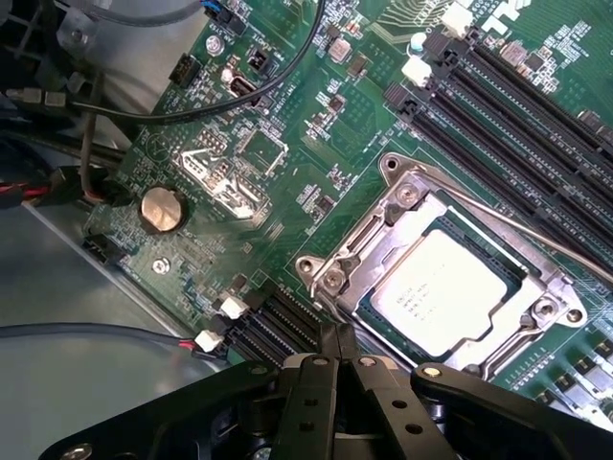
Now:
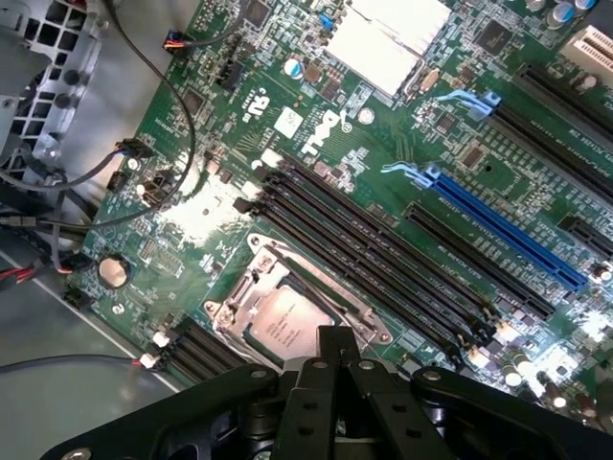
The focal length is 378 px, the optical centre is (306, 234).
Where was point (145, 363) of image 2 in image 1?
[202, 344]
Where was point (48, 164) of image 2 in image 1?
[76, 56]
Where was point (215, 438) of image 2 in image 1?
on the gripper
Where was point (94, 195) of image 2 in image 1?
[140, 104]
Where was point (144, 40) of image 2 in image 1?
out of view
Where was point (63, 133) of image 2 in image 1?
[103, 12]
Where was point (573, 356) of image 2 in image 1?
out of view
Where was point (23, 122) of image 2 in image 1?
out of view
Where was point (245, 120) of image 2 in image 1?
out of view
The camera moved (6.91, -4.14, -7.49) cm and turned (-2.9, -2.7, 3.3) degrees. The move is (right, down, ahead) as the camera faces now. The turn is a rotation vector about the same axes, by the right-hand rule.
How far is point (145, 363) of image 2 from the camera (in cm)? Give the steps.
Match in image 1: (202, 344)
Lens distortion: small
With the camera's turn undone = (202, 344) rotated by (2.9, 2.7, -3.3) degrees = (228, 328)
Shift in x = 228 − 145 = 83 px
Pixels from centre = 228 − 306 = -78 px
Depth = (focal length × move right − pixels from centre × move ahead) ÷ shift = (378 × 6.91 − (-78) × (-7.49)) ÷ 83 = (2611.98 − 584.22) ÷ 83 = 2027.76 ÷ 83 = 24.4 cm
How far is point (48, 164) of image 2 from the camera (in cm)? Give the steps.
Match in image 1: (76, 56)
Lens distortion: small
With the camera's turn undone = (76, 56) rotated by (2.9, 2.7, -3.3) degrees = (84, 51)
Shift in y = 51 − 164 = -113 px
Pixels from centre = 51 − 234 = -183 px
Depth = (focal length × move down − pixels from centre × move ahead) ÷ shift = (378 × (-4.14) − (-183) × (-7.49)) ÷ (-113) = (-1564.92 − 1370.67) ÷ (-113) = -2935.59 ÷ (-113) = 26.0 cm
